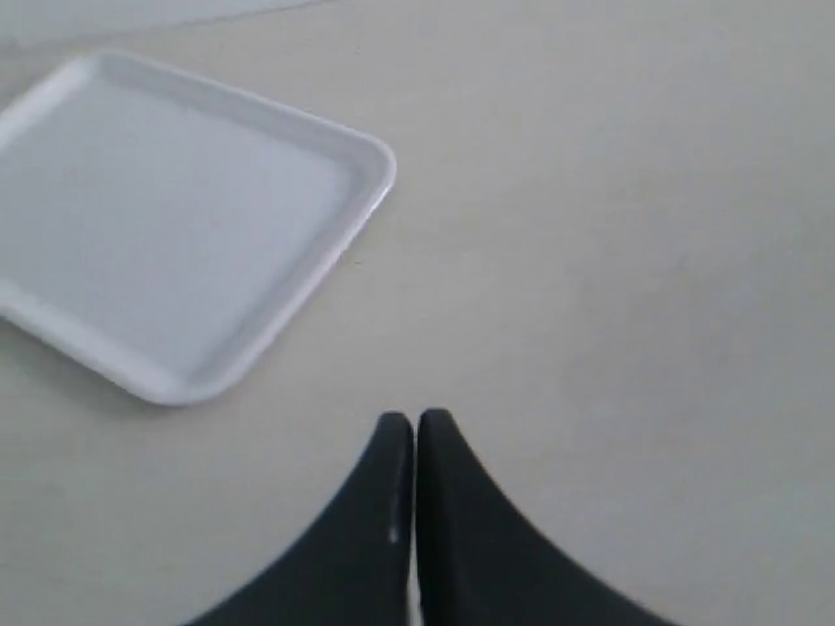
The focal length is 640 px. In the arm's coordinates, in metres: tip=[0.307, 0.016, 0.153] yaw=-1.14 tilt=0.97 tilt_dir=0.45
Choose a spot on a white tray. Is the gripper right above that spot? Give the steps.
White tray: at (178, 208)
Where the gripper would land: (409, 609)
Gap right in the picture ≈ -0.141 m
Gap up in the picture ≈ 0.213 m
Picture right, in the arm's axes = (cos(yaw), sin(yaw)) = (cos(-1.14), sin(-1.14)) = (0.418, -0.909)
Picture up, in the arm's axes = (-sin(yaw), cos(yaw)) = (0.909, 0.418)
Move = gap right * picture right + gap up * picture up = -0.141 * (0.418, -0.909) + 0.213 * (0.909, 0.418) = (0.135, 0.217) m
Goal = tip + move = (0.307, 0.016) + (0.135, 0.217) = (0.442, 0.233) m
Length of the move = sqrt(0.135^2 + 0.217^2) = 0.256 m
Lined up (within 0.02 m)? 0.256 >= 0.02, so no
